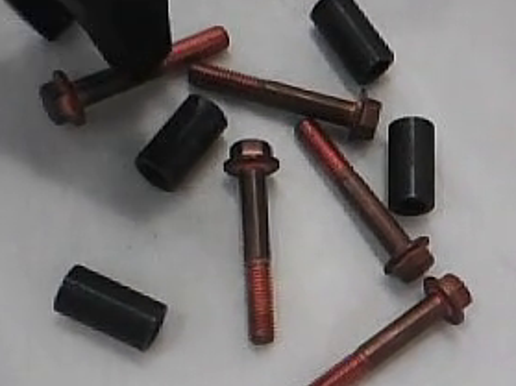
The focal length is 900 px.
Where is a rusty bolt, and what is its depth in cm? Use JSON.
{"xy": [357, 117], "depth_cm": 33.8}
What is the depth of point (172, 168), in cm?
32.1
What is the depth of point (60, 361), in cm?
31.0
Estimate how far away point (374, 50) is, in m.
0.35
